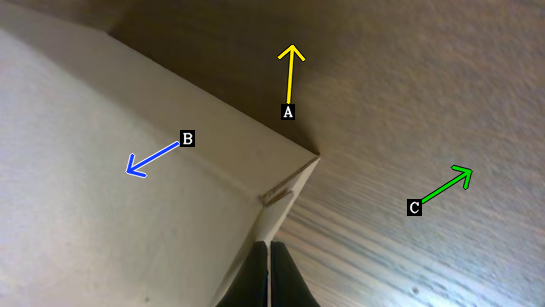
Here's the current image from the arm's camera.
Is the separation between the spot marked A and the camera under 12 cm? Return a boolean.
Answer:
False
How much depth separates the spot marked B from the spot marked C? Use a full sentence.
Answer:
The difference in camera distance, the spot marked C minus the spot marked B, is 5.6 cm.
